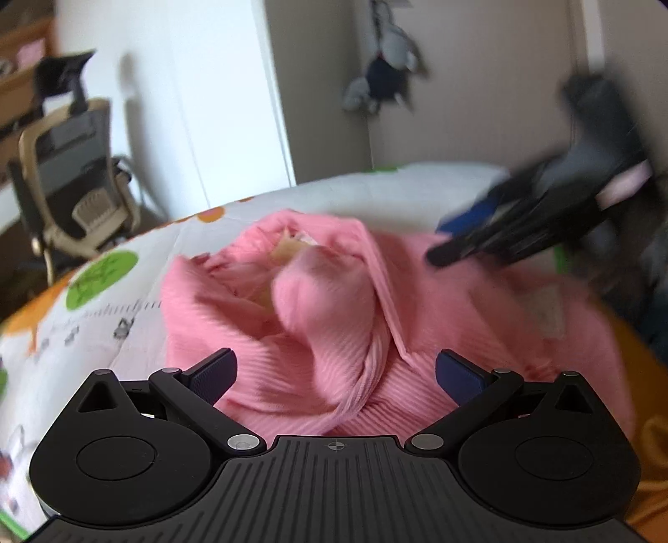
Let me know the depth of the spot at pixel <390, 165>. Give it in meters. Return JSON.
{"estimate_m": 1.220}
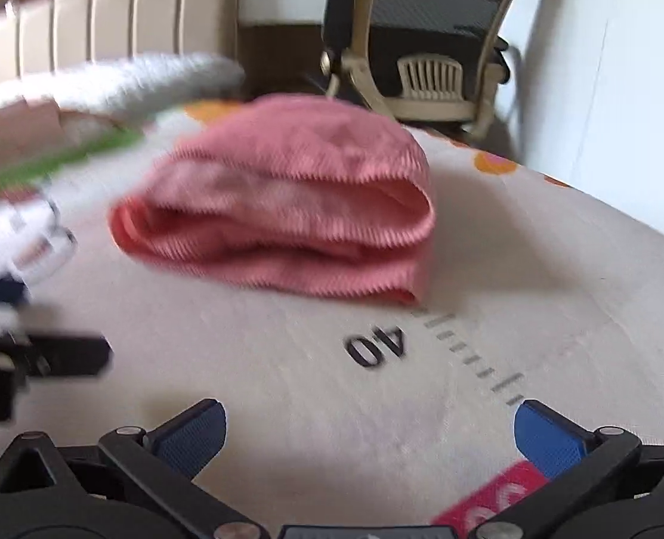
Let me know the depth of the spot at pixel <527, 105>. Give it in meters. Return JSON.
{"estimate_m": 1.139}
